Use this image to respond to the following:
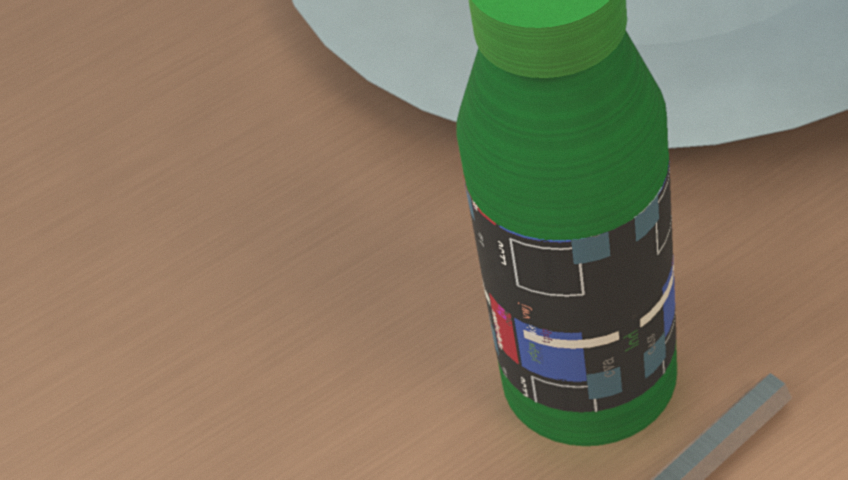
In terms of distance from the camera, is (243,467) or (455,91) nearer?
(243,467)

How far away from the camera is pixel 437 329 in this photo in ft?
1.415

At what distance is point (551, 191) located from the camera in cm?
33.2

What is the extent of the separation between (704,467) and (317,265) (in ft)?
0.400

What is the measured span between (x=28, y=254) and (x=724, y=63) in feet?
0.659

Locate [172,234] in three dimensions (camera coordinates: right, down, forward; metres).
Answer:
(-0.070, -0.002, 0.465)

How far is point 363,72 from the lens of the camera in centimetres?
47.4

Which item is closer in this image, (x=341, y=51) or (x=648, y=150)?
(x=648, y=150)

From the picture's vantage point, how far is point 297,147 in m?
0.479

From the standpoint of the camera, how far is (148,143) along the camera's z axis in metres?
0.489

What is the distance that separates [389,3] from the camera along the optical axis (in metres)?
0.496

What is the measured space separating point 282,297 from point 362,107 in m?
0.070

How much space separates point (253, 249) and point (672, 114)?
0.119m

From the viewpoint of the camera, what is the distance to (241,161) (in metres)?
0.479

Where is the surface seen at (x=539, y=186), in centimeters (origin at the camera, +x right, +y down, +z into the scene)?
(2.3, -1.1, 33.2)

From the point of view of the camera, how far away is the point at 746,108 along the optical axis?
447 mm

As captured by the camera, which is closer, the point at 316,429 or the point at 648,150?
the point at 648,150
